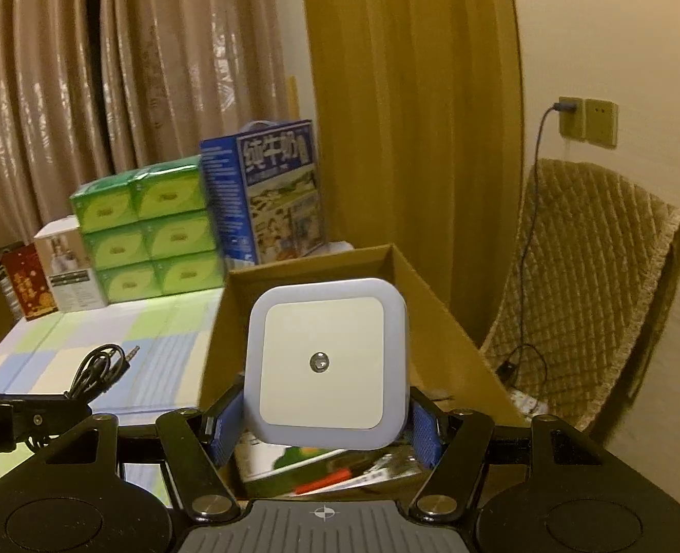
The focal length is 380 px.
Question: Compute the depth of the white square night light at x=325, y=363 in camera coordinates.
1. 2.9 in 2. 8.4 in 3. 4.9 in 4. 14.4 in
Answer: 3.

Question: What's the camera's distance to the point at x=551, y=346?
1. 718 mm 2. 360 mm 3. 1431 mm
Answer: 1.

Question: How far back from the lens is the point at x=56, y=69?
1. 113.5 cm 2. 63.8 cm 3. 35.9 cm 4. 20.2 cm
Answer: 1.

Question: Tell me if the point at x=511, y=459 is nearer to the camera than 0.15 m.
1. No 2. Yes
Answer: 2.

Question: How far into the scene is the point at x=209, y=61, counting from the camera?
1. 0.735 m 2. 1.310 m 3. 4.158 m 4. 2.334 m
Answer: 2.

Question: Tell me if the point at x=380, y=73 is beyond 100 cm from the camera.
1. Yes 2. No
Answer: 2.

